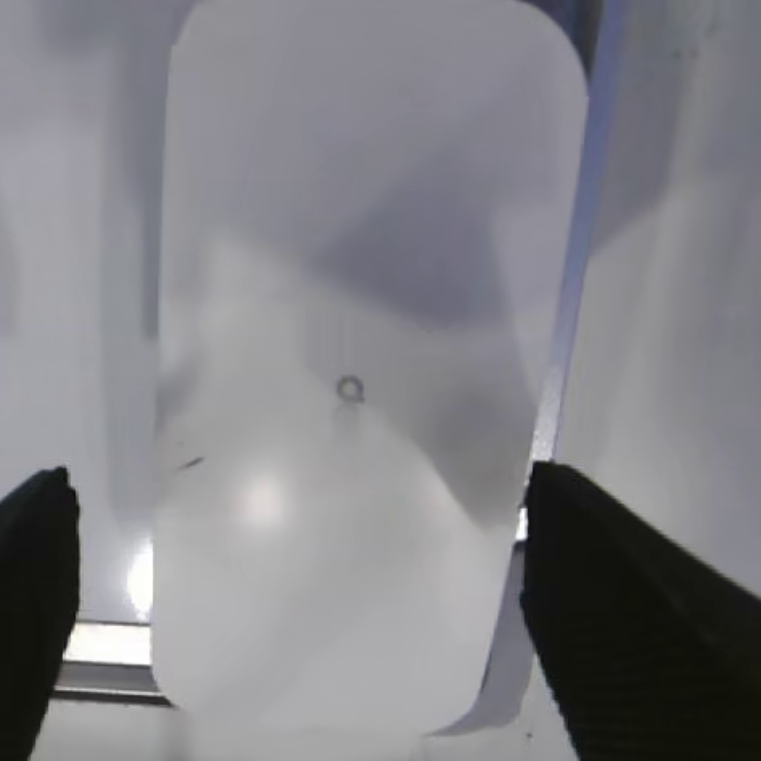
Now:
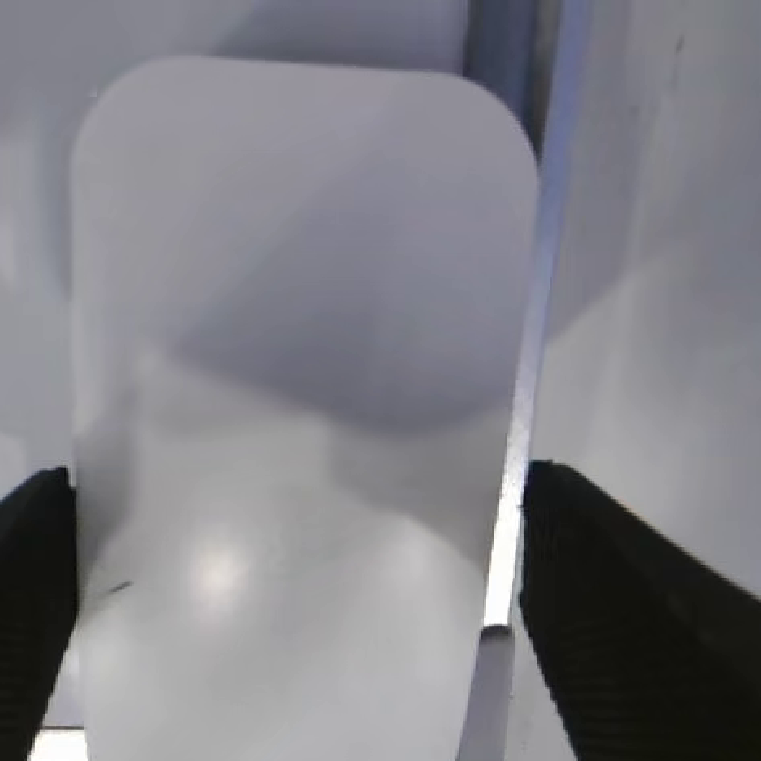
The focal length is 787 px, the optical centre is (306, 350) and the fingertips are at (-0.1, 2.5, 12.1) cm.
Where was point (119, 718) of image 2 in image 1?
[176, 611]
